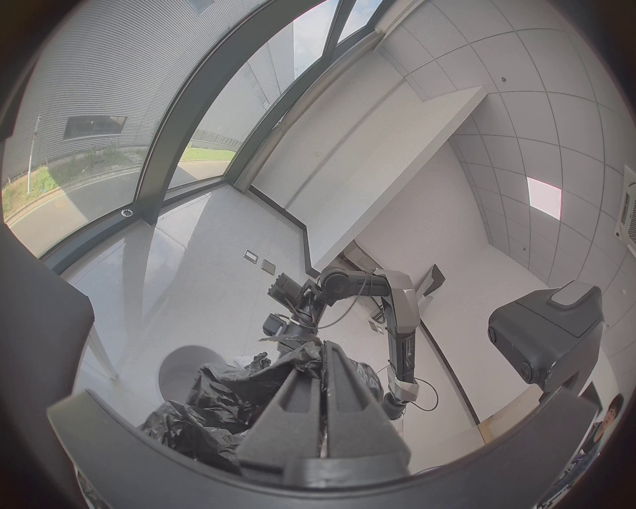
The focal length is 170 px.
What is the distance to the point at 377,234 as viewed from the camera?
2884 mm

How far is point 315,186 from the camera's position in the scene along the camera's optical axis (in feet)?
8.106

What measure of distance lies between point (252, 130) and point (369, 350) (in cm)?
276.5

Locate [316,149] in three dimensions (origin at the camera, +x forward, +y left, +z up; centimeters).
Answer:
(221.2, 2.1, 150.2)

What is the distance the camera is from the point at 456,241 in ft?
10.222

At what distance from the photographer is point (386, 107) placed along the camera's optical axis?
1.942 meters

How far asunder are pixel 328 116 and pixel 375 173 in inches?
45.51

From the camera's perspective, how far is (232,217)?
1524 millimetres

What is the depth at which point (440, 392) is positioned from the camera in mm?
2098

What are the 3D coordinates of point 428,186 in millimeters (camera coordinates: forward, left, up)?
(2576, -1942, 1191)

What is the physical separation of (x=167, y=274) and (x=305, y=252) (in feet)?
5.073

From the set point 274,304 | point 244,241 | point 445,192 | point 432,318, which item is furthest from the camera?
point 432,318

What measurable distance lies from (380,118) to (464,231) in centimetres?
289.3

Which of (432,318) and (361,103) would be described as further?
(432,318)

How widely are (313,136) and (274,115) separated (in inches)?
25.12

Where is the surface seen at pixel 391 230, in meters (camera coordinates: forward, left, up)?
(2.874, -1.301, 0.422)

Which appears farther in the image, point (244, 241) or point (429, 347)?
point (429, 347)

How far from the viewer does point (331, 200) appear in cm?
245.2

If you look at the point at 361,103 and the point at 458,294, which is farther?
the point at 458,294

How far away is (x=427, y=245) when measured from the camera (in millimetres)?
3089

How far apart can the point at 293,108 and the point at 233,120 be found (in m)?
0.881

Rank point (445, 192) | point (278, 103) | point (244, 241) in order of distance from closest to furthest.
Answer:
point (244, 241)
point (278, 103)
point (445, 192)

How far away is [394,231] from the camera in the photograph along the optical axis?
288.6 centimetres
